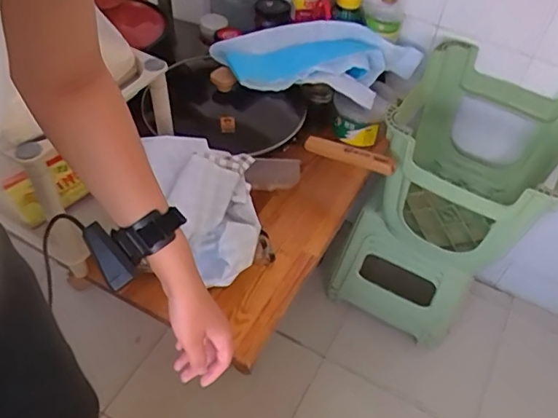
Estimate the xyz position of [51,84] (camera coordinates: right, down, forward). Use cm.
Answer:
(-19.8, -10.8, 45.2)

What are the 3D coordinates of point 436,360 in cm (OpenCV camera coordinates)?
(39.7, 38.2, 130.9)

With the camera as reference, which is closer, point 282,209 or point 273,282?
point 273,282

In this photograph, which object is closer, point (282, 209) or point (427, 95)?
point (282, 209)

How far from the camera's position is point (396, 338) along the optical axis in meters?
1.343

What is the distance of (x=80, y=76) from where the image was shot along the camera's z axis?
1.470 ft

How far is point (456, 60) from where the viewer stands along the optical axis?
41.67 inches

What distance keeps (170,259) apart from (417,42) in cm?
79.4

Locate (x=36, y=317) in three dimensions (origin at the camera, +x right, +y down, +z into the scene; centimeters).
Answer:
(-26.3, 11.8, 56.5)

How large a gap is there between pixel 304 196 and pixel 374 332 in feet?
1.745

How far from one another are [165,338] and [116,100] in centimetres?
92.3

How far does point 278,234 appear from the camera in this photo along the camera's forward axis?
0.943 metres

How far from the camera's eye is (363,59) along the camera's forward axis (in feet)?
3.461

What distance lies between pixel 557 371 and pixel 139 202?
1217 mm

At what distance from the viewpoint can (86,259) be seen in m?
0.848

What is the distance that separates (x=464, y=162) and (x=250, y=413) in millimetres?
770

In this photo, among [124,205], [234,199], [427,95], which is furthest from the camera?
[427,95]

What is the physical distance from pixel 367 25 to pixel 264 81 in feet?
0.816

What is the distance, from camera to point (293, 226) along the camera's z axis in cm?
96.0

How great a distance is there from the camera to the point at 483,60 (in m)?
1.081

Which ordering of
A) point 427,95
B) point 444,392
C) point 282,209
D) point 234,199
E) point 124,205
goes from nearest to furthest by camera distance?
1. point 124,205
2. point 234,199
3. point 282,209
4. point 427,95
5. point 444,392

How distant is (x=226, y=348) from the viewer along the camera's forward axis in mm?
569
